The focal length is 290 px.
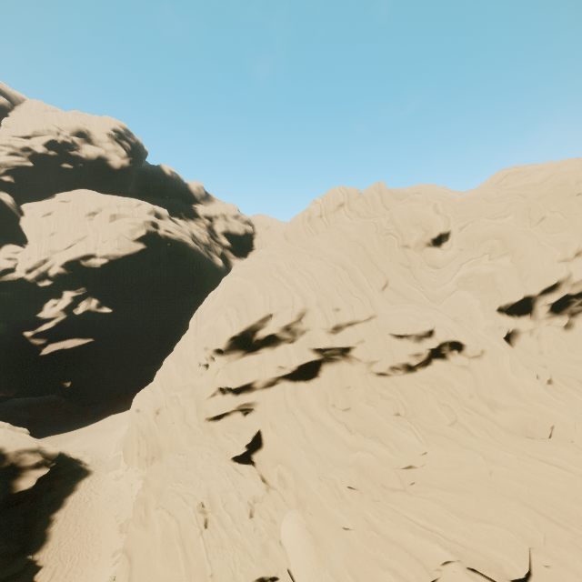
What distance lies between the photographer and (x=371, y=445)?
21344mm

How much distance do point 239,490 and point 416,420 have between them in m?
14.2

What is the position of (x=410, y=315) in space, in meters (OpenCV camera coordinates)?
(10.18, 2.05, 24.78)

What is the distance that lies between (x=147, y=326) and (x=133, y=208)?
85.0 feet

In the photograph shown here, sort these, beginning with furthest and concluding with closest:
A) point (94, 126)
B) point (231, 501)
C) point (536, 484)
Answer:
point (94, 126) > point (231, 501) > point (536, 484)

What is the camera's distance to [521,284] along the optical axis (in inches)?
901

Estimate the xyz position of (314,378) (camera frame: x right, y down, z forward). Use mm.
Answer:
(2124, 8039, 26656)

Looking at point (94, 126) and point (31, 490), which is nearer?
point (31, 490)

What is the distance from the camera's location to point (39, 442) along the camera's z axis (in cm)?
3005

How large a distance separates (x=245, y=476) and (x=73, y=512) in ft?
53.8

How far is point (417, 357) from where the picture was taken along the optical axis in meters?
24.4

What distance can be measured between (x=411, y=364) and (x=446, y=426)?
5.07 m

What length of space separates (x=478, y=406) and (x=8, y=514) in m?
38.1

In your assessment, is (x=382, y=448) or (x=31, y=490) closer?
(x=382, y=448)

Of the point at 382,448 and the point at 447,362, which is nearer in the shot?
the point at 382,448

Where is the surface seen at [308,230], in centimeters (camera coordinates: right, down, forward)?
(226, -771, 3709)

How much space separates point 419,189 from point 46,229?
64768 millimetres

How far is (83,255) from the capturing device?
172 ft

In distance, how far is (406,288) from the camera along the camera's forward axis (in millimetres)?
28484

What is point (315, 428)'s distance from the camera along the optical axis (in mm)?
24438

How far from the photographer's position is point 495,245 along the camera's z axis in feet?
80.3

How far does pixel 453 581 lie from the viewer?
14.5m

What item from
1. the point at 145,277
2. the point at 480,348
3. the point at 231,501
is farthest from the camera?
the point at 145,277
